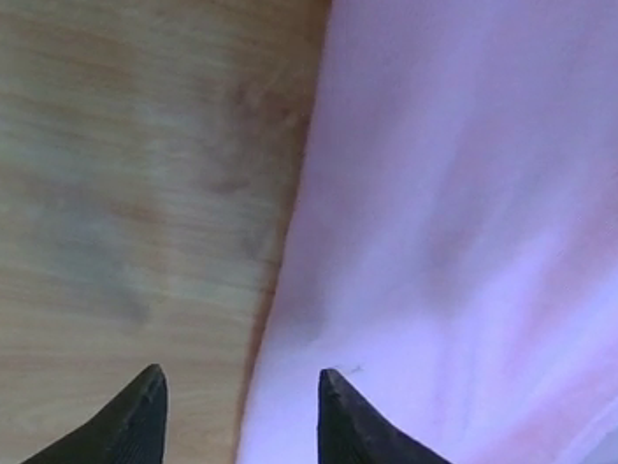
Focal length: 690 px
1. If you stretched a string from the point at [213, 34] straight to the point at [611, 188], how long would it be? Tell me briefly.
About 0.081 m.
2. Depth of the point at [611, 188] from the viewer? Tell me briefly.
Maybe 0.133 m.
3. what is distance of the point at [453, 319] to the camera
Tell me briefly.
It's roughly 0.165 m from the lens.
4. Does the gap between the lens and the point at [260, 190] exceed 0.057 m?
yes
5. The point at [9, 159] and the point at [322, 245]: which of them is farther from the lens? Tell me briefly.
It's the point at [322, 245].
6. Distance of the point at [234, 347] from the lens? Tell me briefly.
Approximately 0.165 m.
7. Looking at this photo, what's the depth of the point at [213, 34]? Tell me briefly.
It's roughly 0.094 m from the lens.
